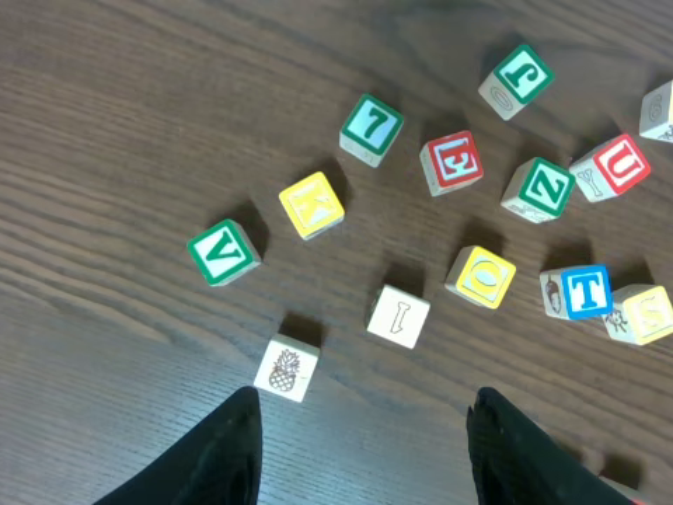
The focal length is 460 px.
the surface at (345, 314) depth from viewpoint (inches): 11.8
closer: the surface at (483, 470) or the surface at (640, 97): surface at (483, 470)
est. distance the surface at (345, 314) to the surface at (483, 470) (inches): 8.6
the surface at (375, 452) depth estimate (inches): 11.7
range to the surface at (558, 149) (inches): 12.1
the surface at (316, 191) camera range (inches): 10.8
